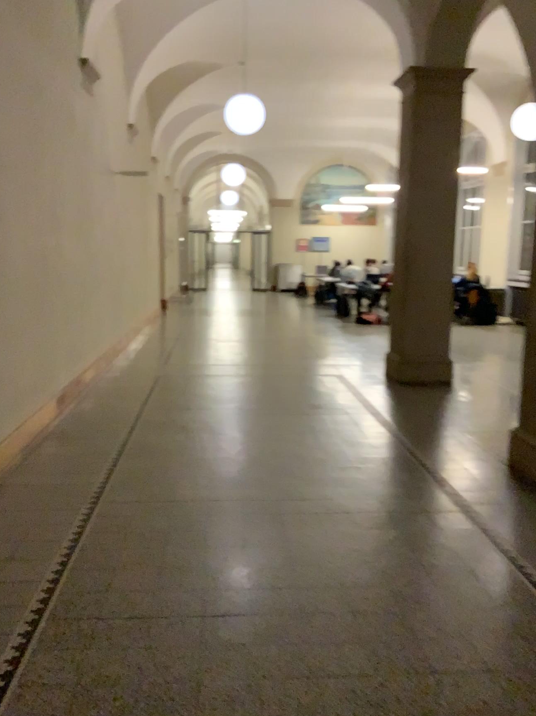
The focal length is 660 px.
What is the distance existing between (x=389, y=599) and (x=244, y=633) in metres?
0.63

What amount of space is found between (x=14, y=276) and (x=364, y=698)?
357 cm

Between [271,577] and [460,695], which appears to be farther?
[271,577]

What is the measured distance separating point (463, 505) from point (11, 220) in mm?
3431

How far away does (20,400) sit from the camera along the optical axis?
4659mm

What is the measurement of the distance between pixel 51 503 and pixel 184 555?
1016mm

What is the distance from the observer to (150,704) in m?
2.11

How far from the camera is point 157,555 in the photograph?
309 cm

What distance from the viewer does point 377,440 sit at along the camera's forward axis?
4900 mm

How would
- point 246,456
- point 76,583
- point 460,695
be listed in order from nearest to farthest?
point 460,695
point 76,583
point 246,456

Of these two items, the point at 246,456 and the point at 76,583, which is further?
the point at 246,456

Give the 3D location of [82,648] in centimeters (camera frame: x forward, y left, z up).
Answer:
(239, 66, -104)

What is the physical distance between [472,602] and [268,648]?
35.1 inches

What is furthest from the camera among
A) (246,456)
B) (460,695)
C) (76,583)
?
(246,456)

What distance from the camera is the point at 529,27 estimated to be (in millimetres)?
4345

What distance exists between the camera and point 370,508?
3.67m

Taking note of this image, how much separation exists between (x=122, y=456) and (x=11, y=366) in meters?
0.97

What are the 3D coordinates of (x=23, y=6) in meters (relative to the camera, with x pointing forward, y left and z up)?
(4.59, 1.71, 2.46)

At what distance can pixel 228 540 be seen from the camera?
3.27 meters

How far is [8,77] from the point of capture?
4.32m

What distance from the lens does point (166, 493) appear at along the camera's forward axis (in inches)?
151

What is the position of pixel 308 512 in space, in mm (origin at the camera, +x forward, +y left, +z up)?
(3624, -222, -834)

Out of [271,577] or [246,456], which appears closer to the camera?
[271,577]
